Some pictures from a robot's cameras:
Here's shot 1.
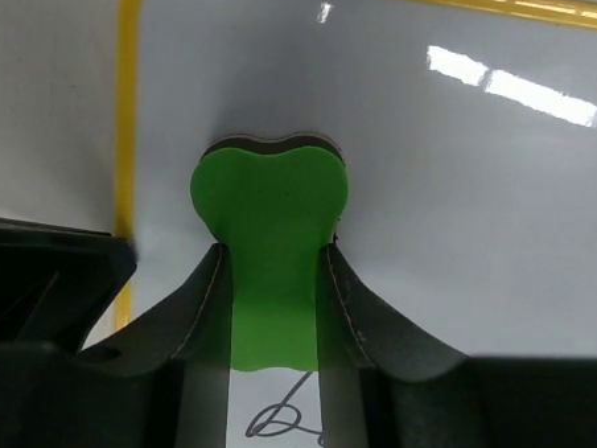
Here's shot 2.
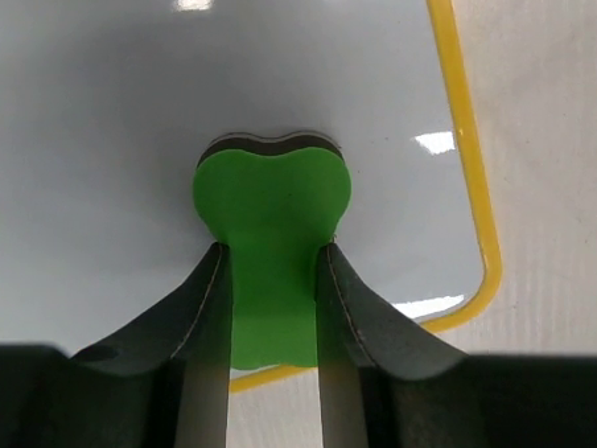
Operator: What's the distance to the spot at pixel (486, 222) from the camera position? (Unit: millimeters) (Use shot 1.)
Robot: 148
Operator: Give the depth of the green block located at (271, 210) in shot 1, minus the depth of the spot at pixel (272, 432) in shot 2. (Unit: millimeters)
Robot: -67
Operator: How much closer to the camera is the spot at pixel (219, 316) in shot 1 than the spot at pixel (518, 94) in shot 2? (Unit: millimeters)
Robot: 40
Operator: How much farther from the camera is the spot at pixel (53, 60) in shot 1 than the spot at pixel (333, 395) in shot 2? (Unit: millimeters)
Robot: 48
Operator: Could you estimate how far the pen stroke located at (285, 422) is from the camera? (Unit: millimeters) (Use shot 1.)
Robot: 191
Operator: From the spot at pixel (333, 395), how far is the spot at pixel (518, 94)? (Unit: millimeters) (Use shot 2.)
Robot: 100
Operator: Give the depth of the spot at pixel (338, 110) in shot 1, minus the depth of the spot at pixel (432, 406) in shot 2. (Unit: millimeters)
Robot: 95
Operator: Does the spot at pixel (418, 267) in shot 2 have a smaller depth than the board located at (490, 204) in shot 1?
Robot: no
